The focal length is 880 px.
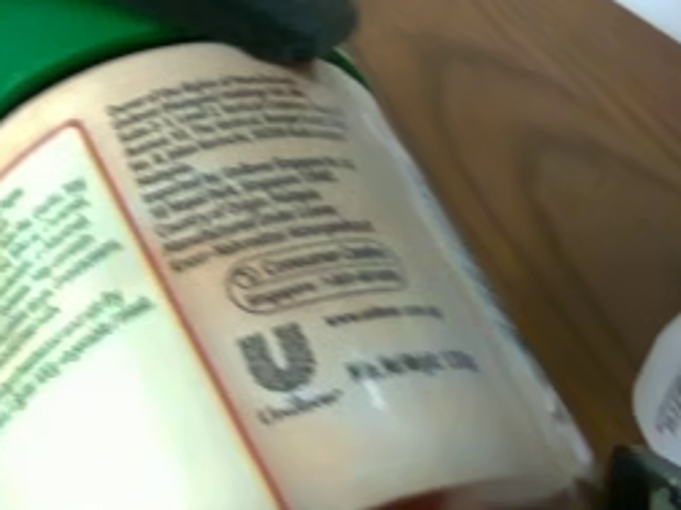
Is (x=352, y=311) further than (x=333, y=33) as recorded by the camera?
No

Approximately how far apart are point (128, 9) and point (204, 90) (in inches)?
0.60

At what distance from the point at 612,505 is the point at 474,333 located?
1.03 inches

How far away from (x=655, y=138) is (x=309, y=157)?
15.05 inches

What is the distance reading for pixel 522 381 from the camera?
9.2cm

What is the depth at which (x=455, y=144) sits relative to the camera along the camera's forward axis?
1.491 feet

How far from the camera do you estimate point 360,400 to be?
3.10 inches

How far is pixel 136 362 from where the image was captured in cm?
7.9

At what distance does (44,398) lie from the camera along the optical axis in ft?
0.27

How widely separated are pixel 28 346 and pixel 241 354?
22mm

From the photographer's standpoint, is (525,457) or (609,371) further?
(609,371)

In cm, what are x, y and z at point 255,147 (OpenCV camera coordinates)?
(-0.9, -1.1, 9.1)

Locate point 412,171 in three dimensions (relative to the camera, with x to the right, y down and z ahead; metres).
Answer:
(0.008, -0.010, 0.108)

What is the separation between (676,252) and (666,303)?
0.03 metres

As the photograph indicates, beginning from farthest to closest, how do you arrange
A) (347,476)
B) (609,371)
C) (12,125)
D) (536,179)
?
(536,179) → (609,371) → (12,125) → (347,476)

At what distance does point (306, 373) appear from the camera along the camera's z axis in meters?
0.08

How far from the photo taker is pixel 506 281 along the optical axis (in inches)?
15.68

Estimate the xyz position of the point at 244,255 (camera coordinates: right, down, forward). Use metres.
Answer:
(-0.009, 0.000, 0.084)

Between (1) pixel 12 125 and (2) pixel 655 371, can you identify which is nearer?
(1) pixel 12 125

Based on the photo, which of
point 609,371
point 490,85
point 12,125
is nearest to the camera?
point 12,125

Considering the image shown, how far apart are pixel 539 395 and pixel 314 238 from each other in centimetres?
2.8

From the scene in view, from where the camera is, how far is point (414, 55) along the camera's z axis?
50.4cm

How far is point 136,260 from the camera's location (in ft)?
0.27
